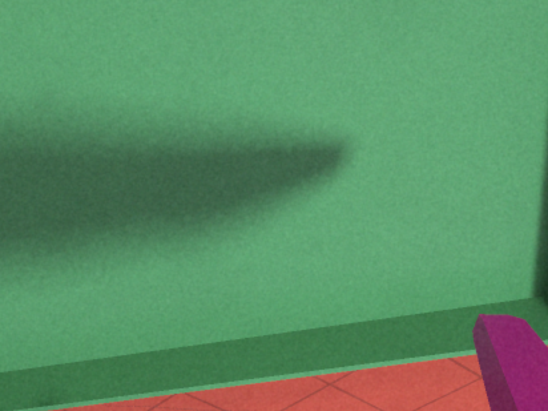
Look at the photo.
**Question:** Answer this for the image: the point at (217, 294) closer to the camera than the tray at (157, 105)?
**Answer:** no

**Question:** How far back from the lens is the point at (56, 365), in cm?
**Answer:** About 21.1cm.

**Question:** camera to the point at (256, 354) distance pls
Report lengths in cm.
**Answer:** About 20.4cm.

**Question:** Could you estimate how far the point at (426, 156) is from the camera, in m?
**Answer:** That's 0.165m.

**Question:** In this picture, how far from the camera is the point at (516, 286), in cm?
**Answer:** That's 19.9cm.

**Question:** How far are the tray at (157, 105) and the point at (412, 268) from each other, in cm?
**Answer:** It comes to 7.5cm.

